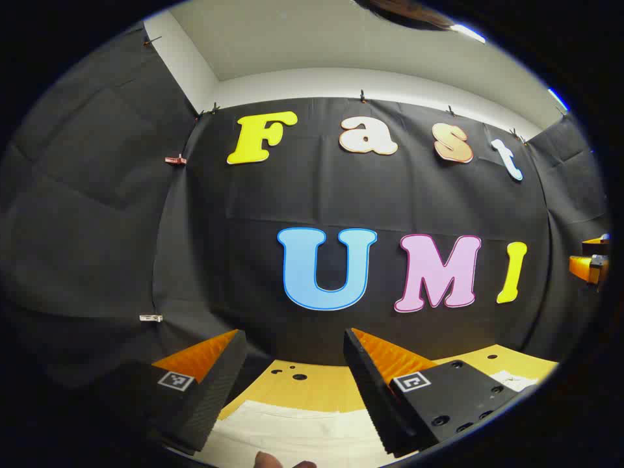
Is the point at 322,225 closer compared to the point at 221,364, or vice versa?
the point at 221,364

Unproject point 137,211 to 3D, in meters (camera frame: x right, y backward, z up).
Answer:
(-0.658, -0.581, 0.103)

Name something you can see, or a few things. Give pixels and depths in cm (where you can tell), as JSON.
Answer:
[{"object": "trousers", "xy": [298, 432]}, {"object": "ceiling", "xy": [336, 39]}, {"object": "booth wall", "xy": [95, 246]}, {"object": "yellow table", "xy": [323, 387], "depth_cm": 52.7}, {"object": "small black-and-white square marker", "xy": [413, 381]}]

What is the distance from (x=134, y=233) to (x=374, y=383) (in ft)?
2.80

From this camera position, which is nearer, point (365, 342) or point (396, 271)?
point (365, 342)

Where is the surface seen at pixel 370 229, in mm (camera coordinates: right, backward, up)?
(194, -666, 16)

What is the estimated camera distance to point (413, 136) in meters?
0.68

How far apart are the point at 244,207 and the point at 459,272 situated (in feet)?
2.71

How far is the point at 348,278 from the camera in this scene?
26.14 inches

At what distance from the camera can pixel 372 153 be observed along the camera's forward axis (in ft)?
2.24

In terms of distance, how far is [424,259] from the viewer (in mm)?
624

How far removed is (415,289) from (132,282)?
3.332 ft

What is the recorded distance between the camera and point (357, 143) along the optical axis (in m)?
0.70

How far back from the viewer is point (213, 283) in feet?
2.37

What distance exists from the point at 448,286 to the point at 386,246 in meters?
0.29

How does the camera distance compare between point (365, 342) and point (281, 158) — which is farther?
point (281, 158)

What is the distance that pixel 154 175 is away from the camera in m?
0.65

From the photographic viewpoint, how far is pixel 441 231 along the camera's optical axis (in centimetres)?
62.2
